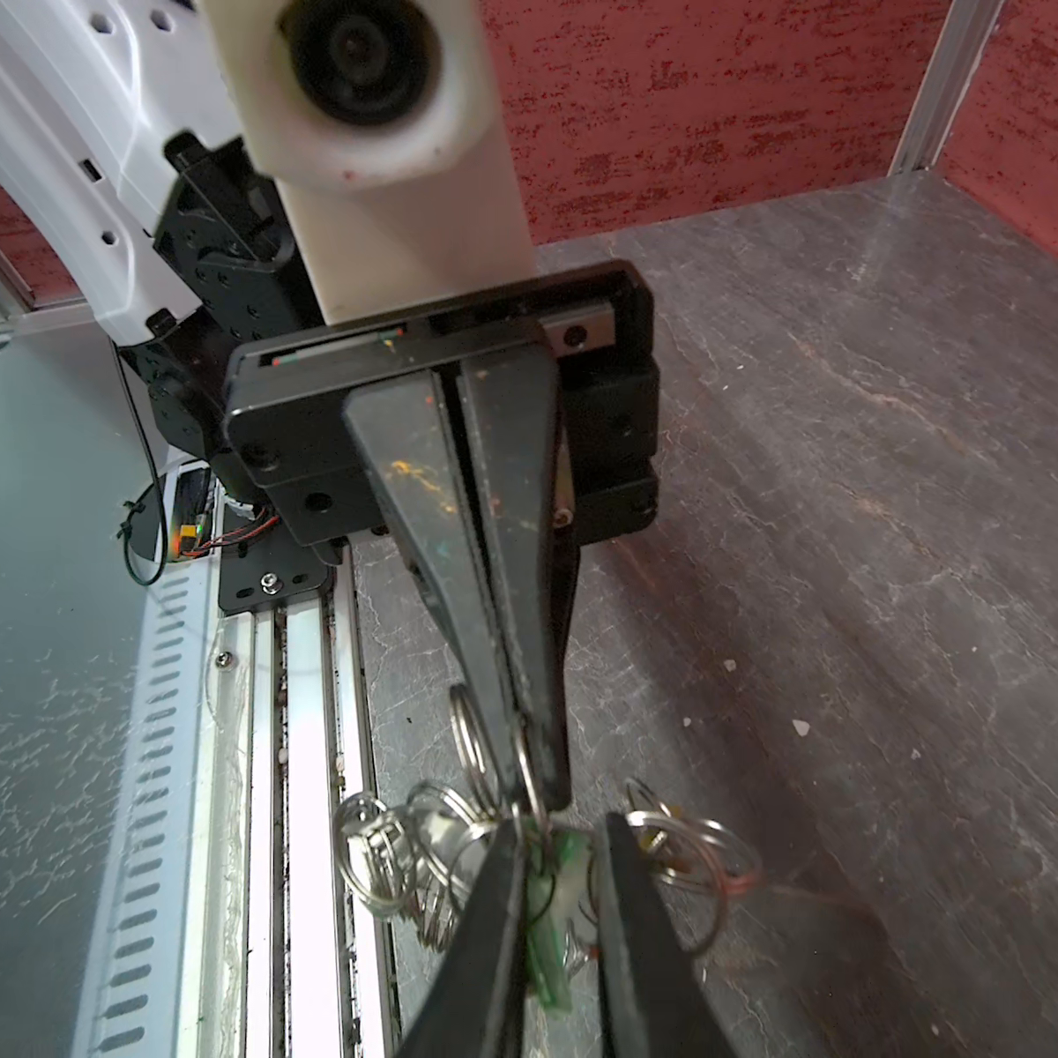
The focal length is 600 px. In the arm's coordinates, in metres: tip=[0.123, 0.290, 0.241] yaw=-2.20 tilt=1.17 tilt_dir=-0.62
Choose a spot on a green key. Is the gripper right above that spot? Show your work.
Green key: at (547, 924)
Spot straight below the gripper: (546, 853)
Error right in the picture ~ 0.000 m
Error up in the picture ~ -0.010 m
Picture right, in the arm's axes = (cos(yaw), sin(yaw)) = (cos(-2.20), sin(-2.20)) = (-0.589, -0.808)
Picture up, in the arm's axes = (-sin(yaw), cos(yaw)) = (0.808, -0.589)
Move = error right * picture right + error up * picture up = 0.000 * (-0.589, -0.808) + (-0.010) * (0.808, -0.589) = (-0.008, 0.006) m
New position = tip + move = (0.123, 0.290) + (-0.008, 0.006) = (0.115, 0.296) m
Length of the move = sqrt((-0.008)**2 + 0.006**2) = 0.010 m
Lined up (within 0.02 m)? 0.010 < 0.02, so yes
